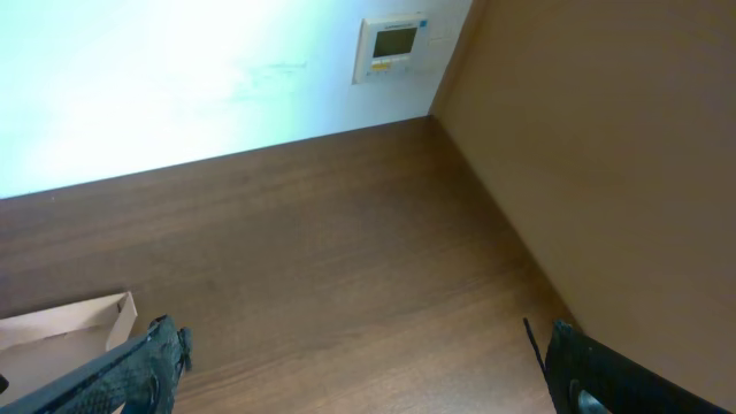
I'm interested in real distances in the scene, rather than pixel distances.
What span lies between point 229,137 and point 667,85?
687mm

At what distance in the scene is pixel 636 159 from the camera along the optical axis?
0.511 m

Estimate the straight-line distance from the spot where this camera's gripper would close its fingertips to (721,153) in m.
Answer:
0.535

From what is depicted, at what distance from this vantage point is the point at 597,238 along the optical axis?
1.952ft

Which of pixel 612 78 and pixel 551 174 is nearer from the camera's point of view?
pixel 612 78

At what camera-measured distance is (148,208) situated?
0.657 metres

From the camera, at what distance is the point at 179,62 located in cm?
56.3

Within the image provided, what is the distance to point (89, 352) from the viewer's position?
47.0cm

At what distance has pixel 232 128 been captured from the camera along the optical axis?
706 millimetres

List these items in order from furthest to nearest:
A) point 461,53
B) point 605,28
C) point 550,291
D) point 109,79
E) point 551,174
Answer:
point 461,53 > point 550,291 > point 551,174 > point 109,79 > point 605,28

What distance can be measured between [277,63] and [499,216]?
0.523 metres

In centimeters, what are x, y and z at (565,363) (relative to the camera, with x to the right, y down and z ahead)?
(4.6, 3.6, 8.5)

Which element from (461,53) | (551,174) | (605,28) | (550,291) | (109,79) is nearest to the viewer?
(605,28)

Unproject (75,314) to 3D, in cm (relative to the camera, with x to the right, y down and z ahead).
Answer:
(-40.2, 15.0, 51.4)

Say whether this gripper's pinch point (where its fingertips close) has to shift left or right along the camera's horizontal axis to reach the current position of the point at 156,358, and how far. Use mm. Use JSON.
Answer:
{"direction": "left", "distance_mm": 46}

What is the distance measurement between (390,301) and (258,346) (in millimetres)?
221

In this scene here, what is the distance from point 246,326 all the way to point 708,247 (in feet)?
2.071

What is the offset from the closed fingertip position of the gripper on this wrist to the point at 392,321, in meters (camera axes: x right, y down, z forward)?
(0.047, 0.154, 0.518)

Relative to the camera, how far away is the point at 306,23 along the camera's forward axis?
1.950 feet

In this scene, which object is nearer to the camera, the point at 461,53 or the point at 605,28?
the point at 605,28

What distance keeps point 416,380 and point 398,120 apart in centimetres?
56.7

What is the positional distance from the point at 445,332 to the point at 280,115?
501 millimetres

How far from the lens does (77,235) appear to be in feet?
2.002

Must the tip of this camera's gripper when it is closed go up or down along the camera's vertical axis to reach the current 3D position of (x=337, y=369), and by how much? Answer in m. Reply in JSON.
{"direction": "down", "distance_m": 0.210}

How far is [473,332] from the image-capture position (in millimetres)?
625

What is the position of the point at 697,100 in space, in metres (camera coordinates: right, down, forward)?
(0.390, -0.124, 0.434)

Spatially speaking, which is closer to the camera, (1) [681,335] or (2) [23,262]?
(1) [681,335]
